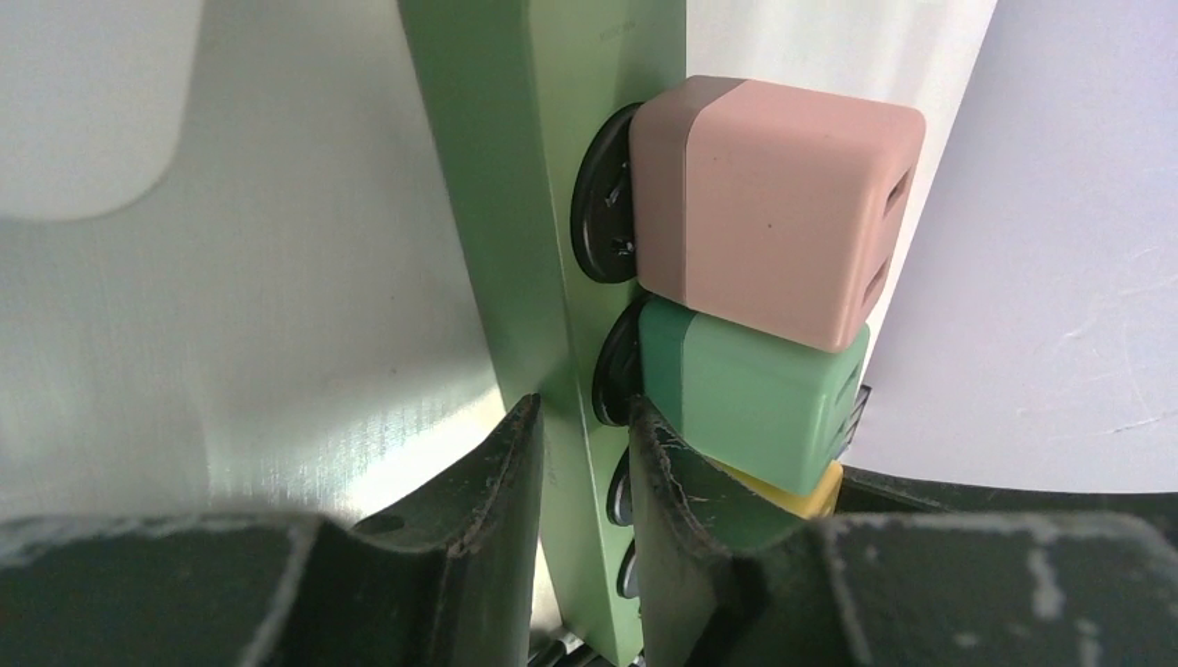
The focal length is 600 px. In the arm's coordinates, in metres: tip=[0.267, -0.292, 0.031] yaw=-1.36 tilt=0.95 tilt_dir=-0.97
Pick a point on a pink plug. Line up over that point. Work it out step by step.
Pink plug: pixel (770, 209)
Spot straight below the gripper: (585, 406)
Offset right in the image: about 0.001 m
Offset up in the image: about 0.059 m
Image right, in the arm's axes = (cos(yaw), sin(yaw)) = (cos(-1.36), sin(-1.36)) = (0.209, -0.978)
Image up, in the arm's axes = (-sin(yaw), cos(yaw)) = (0.978, 0.209)
Move = offset right * image right + offset up * image up = 0.001 * (0.209, -0.978) + 0.059 * (0.978, 0.209) = (0.058, 0.011) m
New position = tip + move = (0.267, -0.292) + (0.058, 0.011) = (0.325, -0.281) m
Distance to move = sqrt(0.058^2 + 0.011^2) = 0.059 m
Lined up to begin with (within 0.02 m)? 0.059 >= 0.02, so no
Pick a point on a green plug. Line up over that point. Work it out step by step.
Green plug: pixel (752, 396)
Spot straight below the gripper: (585, 406)
Offset right in the image: about 0.008 m
Offset up in the image: about 0.017 m
Image right, in the arm's axes = (cos(yaw), sin(yaw)) = (cos(-1.36), sin(-1.36)) = (0.209, -0.978)
Image up, in the arm's axes = (-sin(yaw), cos(yaw)) = (0.978, 0.209)
Move = offset right * image right + offset up * image up = 0.008 * (0.209, -0.978) + 0.017 * (0.978, 0.209) = (0.018, -0.004) m
New position = tip + move = (0.267, -0.292) + (0.018, -0.004) = (0.285, -0.296) m
Distance to move = sqrt(0.018^2 + (-0.004)^2) = 0.018 m
Lined up to begin with (within 0.02 m)? 0.018 < 0.02, so yes
